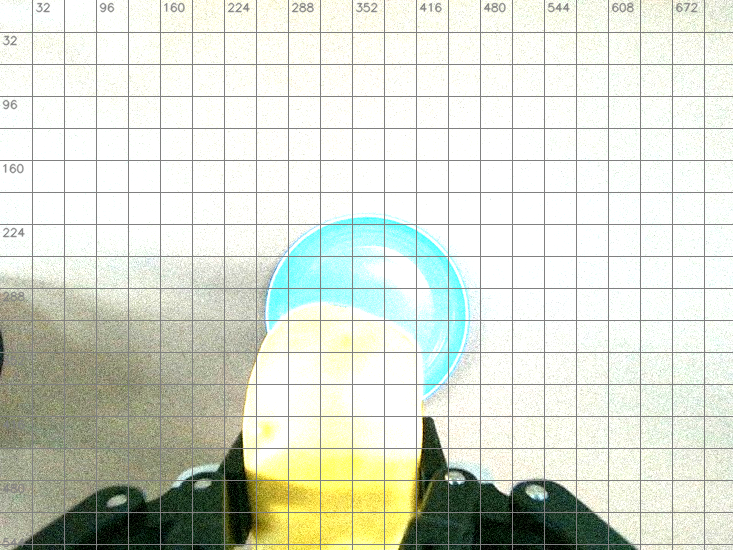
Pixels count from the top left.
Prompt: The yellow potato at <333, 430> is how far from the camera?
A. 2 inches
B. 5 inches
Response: B

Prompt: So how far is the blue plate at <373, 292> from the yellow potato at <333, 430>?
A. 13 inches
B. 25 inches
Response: A

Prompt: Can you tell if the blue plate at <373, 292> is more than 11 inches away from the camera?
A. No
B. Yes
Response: B

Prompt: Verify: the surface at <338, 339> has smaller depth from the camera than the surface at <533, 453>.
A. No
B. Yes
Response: B

